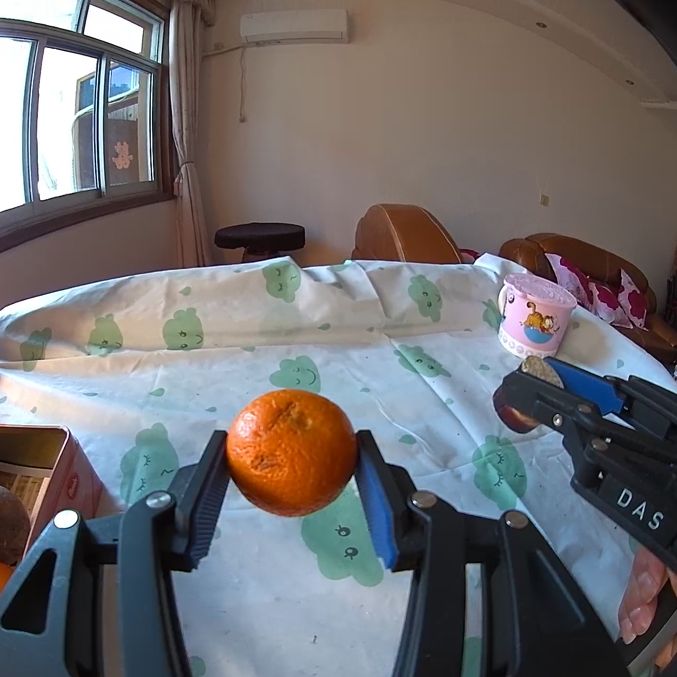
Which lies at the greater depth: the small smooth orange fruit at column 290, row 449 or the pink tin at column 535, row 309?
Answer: The pink tin.
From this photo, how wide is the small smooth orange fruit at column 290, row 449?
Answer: 0.042 m.
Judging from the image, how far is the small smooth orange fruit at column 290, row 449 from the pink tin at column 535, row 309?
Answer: 0.338 m.
